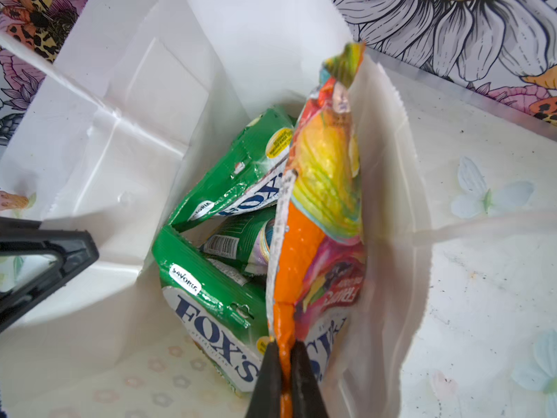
Prompt: is the camera less than 0.1 meters away from the orange packet at (316, 224)
Response: Yes

Prompt: Please compute the straight-line distance between point (103, 20) and the orange packet at (316, 224). Round it.
Response: Roughly 0.61 meters

Prompt: Estimate the distance between the camera and point (132, 84). Round it.
Response: Roughly 0.13 meters

Prompt: Let me know the depth of point (103, 20). Round it.
Response: Roughly 0.46 meters

